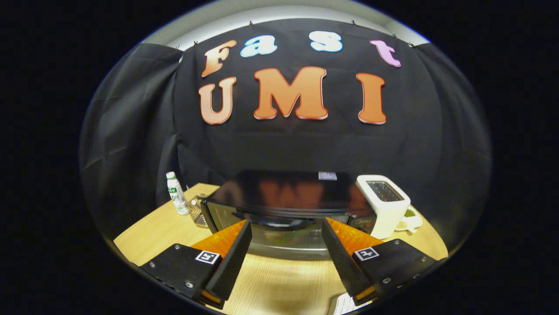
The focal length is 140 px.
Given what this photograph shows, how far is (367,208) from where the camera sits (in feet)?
0.65

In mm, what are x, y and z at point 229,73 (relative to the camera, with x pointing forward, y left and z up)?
(604, 309, 578)

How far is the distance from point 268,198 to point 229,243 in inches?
6.25

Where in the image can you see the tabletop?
(153, 236)

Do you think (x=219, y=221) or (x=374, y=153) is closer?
(x=219, y=221)

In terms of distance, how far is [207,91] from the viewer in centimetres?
66.1

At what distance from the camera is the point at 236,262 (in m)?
0.08

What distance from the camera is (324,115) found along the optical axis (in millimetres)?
579

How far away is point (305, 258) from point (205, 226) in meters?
0.31

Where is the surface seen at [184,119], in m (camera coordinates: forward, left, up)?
(0.746, 0.667, 0.335)

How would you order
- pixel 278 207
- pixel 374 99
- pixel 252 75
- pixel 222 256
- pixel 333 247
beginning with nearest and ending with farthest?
1. pixel 222 256
2. pixel 333 247
3. pixel 278 207
4. pixel 374 99
5. pixel 252 75

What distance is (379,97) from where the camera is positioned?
1.610ft

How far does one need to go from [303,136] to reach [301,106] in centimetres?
15.4

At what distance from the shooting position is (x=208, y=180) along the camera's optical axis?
2.733 ft

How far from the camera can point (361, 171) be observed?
0.61 meters

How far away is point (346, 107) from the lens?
21.52 inches

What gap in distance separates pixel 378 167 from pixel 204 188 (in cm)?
88.7

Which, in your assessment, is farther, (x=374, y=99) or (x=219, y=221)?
(x=374, y=99)

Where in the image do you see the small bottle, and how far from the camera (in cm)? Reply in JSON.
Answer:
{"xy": [176, 193], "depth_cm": 38.1}

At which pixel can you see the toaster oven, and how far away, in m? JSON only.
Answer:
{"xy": [279, 206], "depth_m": 0.225}
